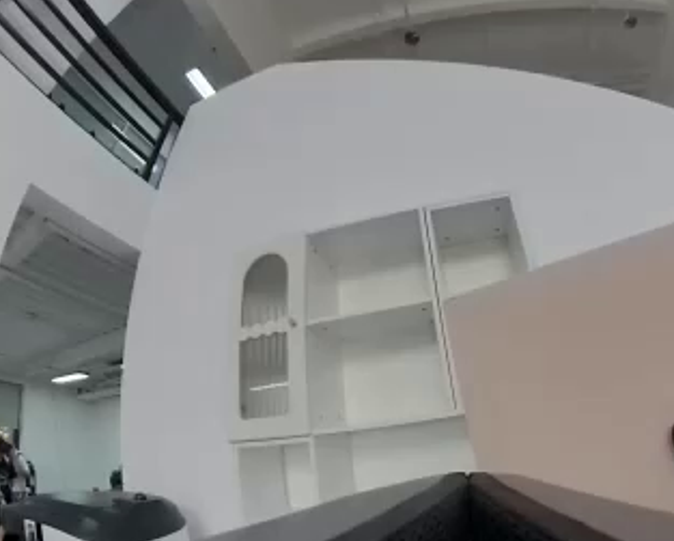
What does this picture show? A tilted indoor view of a white wall with a white shelving unit, a pinkish-beige panel on the right and a dark railing up at the left.
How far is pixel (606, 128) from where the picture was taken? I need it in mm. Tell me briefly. Somewhere near 1069 millimeters.
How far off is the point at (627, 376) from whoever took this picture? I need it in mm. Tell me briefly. Around 133 millimeters.
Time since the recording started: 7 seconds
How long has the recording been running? It has been running for 7 seconds.
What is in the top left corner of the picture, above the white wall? A dark railing
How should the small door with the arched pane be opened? Gently, by its knob
